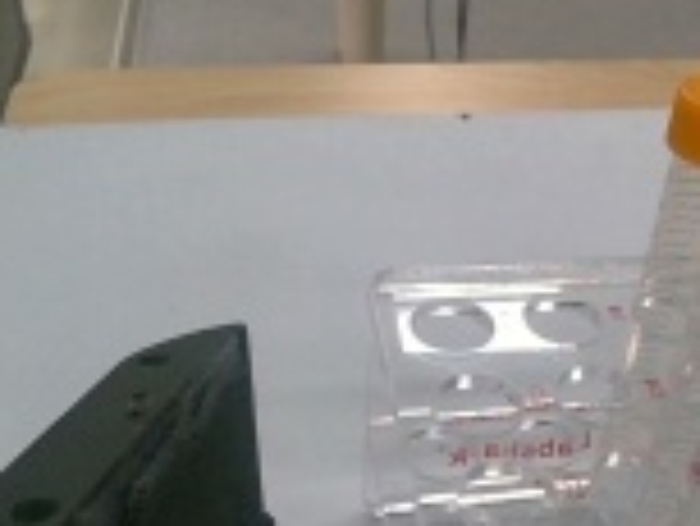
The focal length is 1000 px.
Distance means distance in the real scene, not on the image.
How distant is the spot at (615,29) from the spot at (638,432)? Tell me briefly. Somewhere around 92.6 inches.
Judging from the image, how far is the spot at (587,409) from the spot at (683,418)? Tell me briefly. Around 0.7 inches.
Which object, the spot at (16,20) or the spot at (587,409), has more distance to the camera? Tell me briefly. I'd go with the spot at (16,20).
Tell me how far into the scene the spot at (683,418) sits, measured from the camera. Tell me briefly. 7.0 inches or so.
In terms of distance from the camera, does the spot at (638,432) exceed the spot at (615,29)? no
